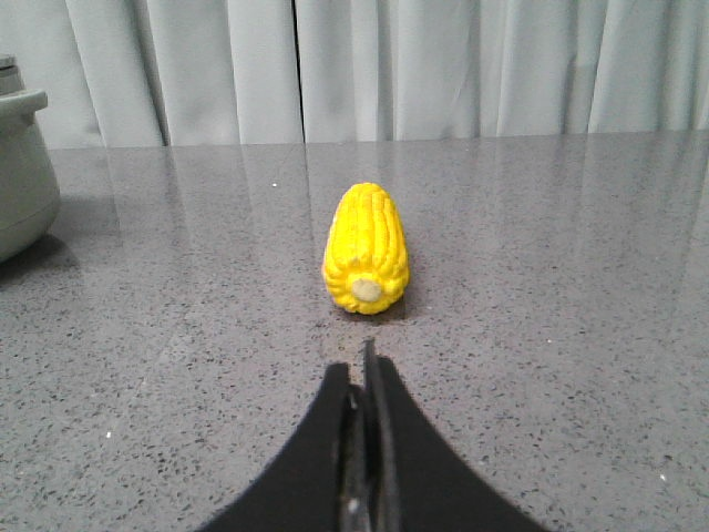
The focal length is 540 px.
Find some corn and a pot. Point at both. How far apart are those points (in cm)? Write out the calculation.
Corn: pixel (366, 249), depth ≈ 30.7 cm
Pot: pixel (22, 166), depth ≈ 39.0 cm
Difference in the image plane ≈ 24.8 cm
Depth difference = 39.0 − 30.7 = 8.3 cm
Total distance = √(difference in the image plane² + depth difference²) = √(24.8² + 8.3²) = 26.2 cm
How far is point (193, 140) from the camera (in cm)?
77.2
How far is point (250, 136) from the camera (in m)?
0.765
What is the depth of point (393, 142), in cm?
74.9
